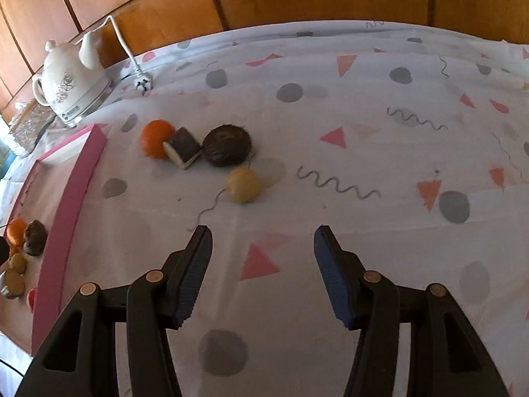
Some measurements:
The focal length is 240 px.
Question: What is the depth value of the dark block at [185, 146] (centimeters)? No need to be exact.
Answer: 19 cm.

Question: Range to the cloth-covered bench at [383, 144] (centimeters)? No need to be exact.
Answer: 18 cm.

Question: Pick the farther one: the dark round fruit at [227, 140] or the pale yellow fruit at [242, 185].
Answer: The dark round fruit.

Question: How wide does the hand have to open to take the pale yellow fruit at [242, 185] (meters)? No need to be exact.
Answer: 0.03 m.

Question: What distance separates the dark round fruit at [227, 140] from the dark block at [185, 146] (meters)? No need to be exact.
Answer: 0.04 m.

